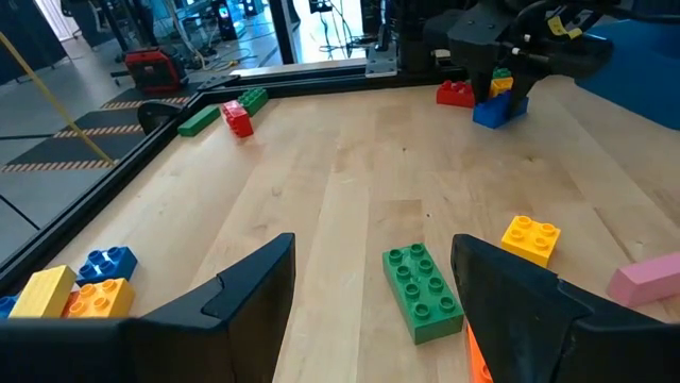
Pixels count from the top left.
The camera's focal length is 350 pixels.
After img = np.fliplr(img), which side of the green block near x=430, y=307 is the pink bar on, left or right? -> Left.
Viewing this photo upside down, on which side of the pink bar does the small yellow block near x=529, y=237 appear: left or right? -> Right.
